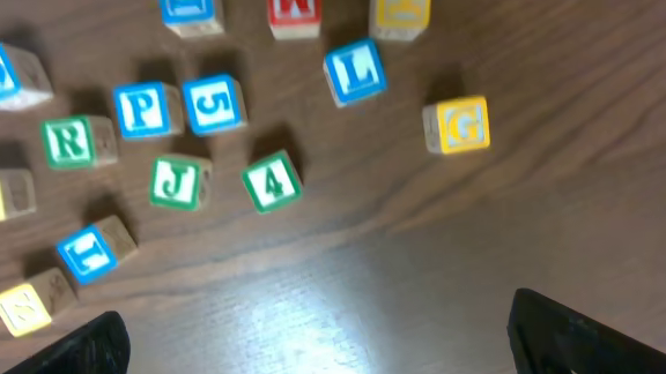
**Question:** If the image is rotated 180 degrees, which side of the green-faced cube at [269, 176] does the wooden block at [454, 118] end up on: left or right?
**Answer:** left

**Question:** After the wrist spins the camera half a turn around its viewing axis, where would the green-faced cube at [269, 176] be relative to the wooden block at [454, 118]: right or left?
**Answer:** right

**Question:** If you cropped rows off the bottom of the photo one at a time, which of the green-faced cube at [269, 176] or the wooden block at [454, 118] would disappear first?
**Answer:** the green-faced cube

**Question:** If this photo were rotated 180 degrees, which would then sit nearer the top edge, the wooden block at [454, 118] or the green-faced cube at [269, 176]?
**Answer:** the green-faced cube

